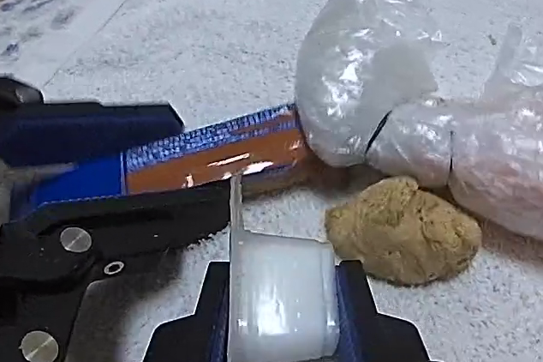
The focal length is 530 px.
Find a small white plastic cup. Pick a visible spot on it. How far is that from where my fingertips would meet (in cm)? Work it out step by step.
Where the fingertips would meet: pixel (282, 284), depth ~ 12.9 cm
Small white plastic cup: pixel (283, 304), depth ~ 10.9 cm
Ahead = object depth - fingertip depth = 10.9 - 12.9 = -2.0 cm
Right of the fingertips ~ 0.0 cm
Down from the fingertips ~ -0.1 cm
Total distance = sqrt(ahead**2 + right**2 + down**2) = sqrt((-2.0)**2 + 0.0**2 + (-0.1)**2) = 2.0 cm
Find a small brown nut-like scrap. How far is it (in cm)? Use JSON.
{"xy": [408, 234], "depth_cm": 11.6}
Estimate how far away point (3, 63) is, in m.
0.199
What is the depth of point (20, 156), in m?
0.129
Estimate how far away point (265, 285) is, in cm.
11.2
